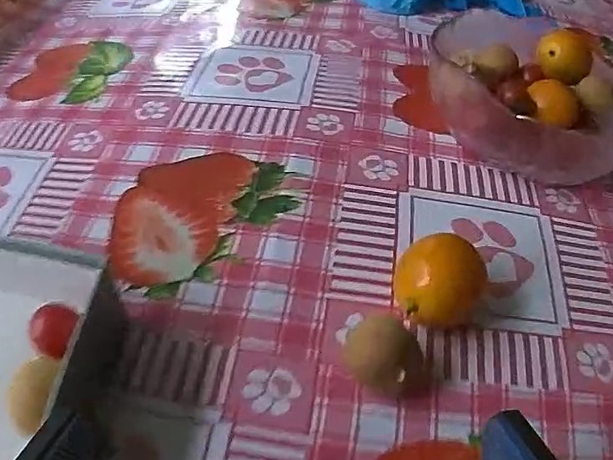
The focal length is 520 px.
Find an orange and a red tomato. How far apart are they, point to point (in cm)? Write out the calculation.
Orange: at (440, 274), depth ≈ 16.9 cm
Red tomato: at (52, 326), depth ≈ 16.6 cm
Difference in the image plane ≈ 13.5 cm
Depth difference = 16.9 - 16.6 = 0.3 cm
Total distance = √(difference in the image plane² + depth difference²) = √(13.5² + 0.3²) = 13.5 cm
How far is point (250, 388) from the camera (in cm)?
17.4
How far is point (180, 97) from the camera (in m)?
0.279
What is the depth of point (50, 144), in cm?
25.8
